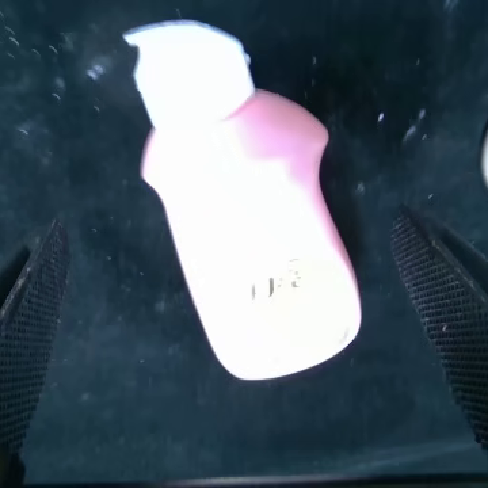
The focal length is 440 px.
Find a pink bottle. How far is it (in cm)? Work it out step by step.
Pixel: (247, 244)
Opposite edges: (166, 210), (319, 181)
Apparent span = sqrt((319 - 166)**2 + (210 - 181)**2) = 156 px
Real span ~ 4.4 cm
Depth = focal length * real span / apparent span = 440 * 4.4 / 156 = 12.4 cm
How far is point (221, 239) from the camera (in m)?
0.125
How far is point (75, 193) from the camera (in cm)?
14.1
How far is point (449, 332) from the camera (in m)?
0.094
